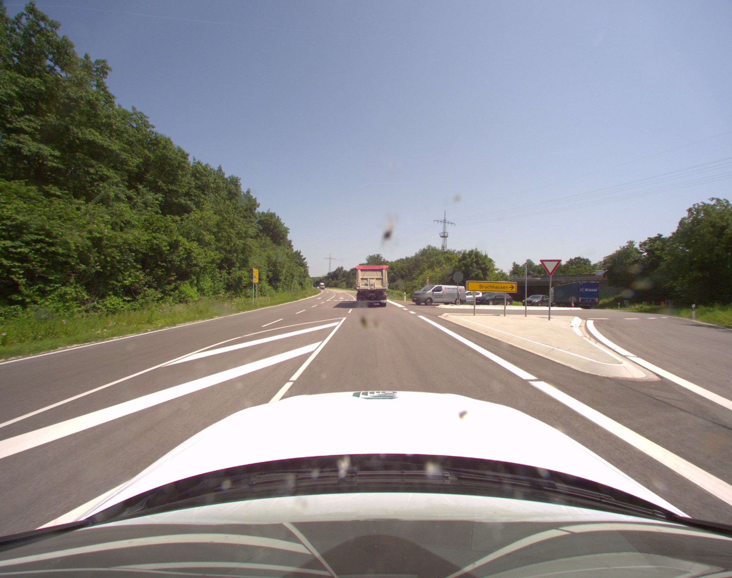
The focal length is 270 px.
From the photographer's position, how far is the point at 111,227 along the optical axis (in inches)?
652

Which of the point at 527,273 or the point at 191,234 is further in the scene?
the point at 191,234

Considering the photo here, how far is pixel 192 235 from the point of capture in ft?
79.7

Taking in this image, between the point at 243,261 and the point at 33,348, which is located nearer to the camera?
the point at 33,348

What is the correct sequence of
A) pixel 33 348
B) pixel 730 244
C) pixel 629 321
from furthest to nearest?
pixel 730 244 → pixel 629 321 → pixel 33 348

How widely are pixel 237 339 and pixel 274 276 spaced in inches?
1459

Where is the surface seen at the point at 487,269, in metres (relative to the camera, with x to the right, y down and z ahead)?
(17.30, -2.67, 40.86)

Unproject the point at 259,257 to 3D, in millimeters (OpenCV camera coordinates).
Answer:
(-14600, -3893, 35912)

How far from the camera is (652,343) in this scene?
7.80 meters

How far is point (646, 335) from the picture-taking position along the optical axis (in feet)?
30.5

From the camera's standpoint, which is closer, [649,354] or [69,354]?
[649,354]

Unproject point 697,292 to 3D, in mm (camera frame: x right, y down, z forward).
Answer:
(38841, 636, 32550)

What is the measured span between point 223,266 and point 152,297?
35.3 ft

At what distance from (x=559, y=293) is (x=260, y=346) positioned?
57897 millimetres

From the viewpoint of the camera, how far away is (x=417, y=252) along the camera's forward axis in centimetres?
6321

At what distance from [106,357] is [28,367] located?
3.93 ft

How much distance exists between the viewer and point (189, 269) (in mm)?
21338

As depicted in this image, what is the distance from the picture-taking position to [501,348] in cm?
671

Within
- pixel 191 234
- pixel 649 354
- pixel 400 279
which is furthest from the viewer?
pixel 400 279

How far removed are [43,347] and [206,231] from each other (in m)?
19.4

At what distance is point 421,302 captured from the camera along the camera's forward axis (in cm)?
2445

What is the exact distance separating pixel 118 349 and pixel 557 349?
11.2 m

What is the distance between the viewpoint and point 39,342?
9203mm
